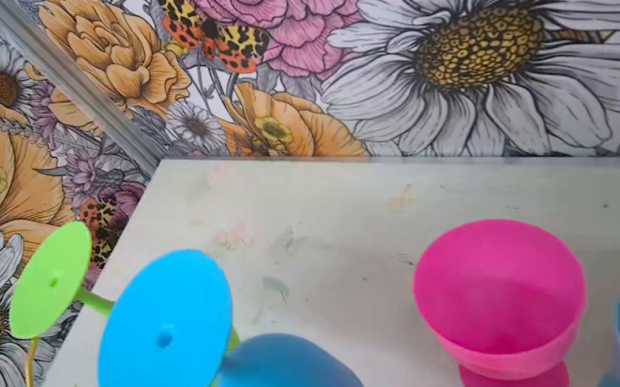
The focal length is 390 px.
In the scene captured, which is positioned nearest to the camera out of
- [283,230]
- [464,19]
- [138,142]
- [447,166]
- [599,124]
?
[464,19]

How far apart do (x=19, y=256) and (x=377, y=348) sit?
2.067 ft

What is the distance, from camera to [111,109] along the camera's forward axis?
731mm

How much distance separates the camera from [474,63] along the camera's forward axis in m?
0.433

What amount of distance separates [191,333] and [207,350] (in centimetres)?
1.2

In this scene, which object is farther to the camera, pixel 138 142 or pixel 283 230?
pixel 138 142

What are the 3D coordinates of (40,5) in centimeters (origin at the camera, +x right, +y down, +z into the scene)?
(-42.2, -28.1, 56.5)

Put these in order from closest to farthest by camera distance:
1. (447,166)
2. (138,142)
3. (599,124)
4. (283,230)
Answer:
(599,124), (447,166), (283,230), (138,142)

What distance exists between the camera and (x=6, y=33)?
0.585 metres

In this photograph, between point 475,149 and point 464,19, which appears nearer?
point 464,19

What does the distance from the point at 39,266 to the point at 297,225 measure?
14.65 inches

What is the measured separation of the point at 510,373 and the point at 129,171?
770 mm

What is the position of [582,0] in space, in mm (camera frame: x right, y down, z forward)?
(190, -128, 366)

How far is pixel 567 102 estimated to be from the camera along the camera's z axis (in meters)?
0.438

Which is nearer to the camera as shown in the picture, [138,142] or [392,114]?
[392,114]

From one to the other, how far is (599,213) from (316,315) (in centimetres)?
27.6

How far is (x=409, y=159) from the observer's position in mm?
553

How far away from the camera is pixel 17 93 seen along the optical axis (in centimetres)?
60.2

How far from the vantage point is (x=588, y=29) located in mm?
381

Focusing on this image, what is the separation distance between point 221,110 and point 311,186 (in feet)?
0.628

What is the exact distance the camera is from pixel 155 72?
609 mm

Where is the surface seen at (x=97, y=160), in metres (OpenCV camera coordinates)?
(-0.440, -0.068, 0.739)

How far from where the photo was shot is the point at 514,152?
51.0 centimetres
